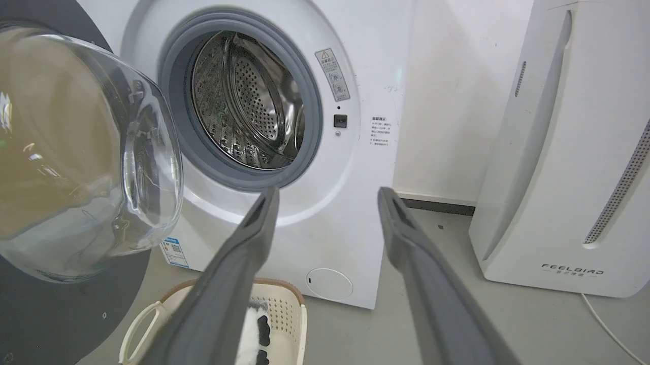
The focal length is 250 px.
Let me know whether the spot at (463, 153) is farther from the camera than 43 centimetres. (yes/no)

yes

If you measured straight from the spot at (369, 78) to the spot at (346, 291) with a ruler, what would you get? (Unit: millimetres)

approximately 472 millimetres

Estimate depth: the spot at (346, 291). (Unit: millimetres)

approximately 588 millimetres

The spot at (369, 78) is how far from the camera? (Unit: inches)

approximately 14.2 inches

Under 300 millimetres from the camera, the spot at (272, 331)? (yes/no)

no

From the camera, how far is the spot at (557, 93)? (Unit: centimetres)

approximately 44.0 centimetres

